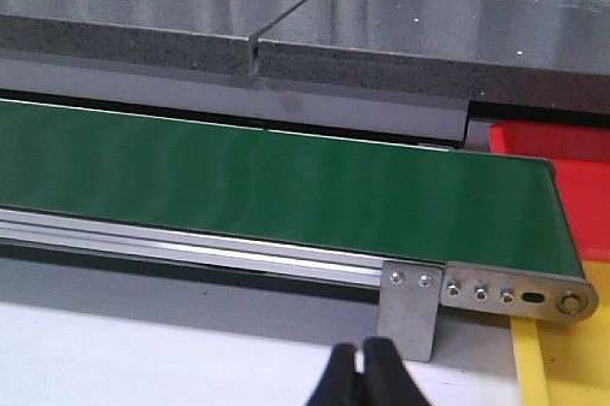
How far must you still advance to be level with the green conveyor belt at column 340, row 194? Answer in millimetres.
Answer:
~262 mm.
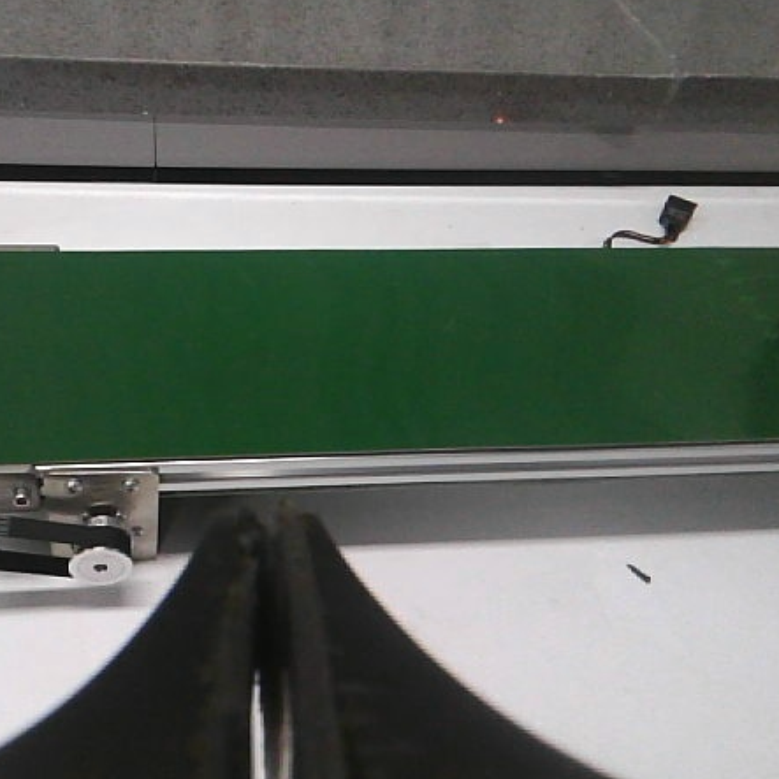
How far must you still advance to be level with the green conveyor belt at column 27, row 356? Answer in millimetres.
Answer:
~299 mm.
